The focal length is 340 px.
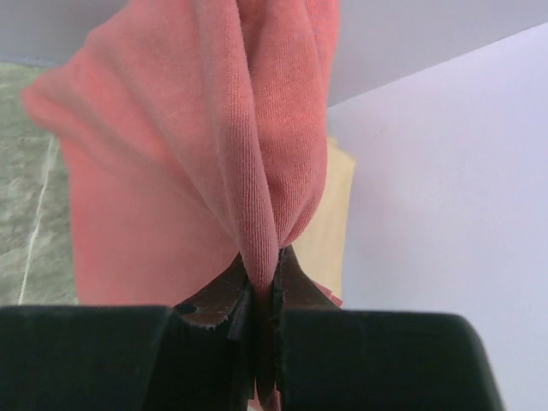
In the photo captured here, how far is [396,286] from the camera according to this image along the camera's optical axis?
470 millimetres

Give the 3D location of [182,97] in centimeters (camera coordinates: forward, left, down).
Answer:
(15.0, 4.4, -4.8)

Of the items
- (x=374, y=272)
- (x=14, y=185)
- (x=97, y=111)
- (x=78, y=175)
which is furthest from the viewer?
(x=374, y=272)

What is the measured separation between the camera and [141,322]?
0.033 meters

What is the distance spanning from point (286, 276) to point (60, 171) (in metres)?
0.286

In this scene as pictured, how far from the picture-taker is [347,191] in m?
0.439

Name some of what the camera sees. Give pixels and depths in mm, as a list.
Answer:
- red shirt (171, 172): 175 mm
- tan shirt (329, 223): 409 mm

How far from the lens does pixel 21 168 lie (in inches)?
11.00

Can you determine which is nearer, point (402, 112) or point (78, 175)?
point (78, 175)

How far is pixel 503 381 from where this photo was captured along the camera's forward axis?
38.1cm

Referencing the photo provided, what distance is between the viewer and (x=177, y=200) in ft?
0.606

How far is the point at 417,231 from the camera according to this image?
17.42 inches

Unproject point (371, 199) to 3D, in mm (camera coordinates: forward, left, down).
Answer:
(490, -131, -7)

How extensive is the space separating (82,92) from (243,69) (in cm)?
11.9

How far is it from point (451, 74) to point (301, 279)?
1.315 ft

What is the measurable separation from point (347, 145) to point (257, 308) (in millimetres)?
450

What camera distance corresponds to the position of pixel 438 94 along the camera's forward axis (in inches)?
16.13

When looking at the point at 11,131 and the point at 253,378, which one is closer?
the point at 253,378
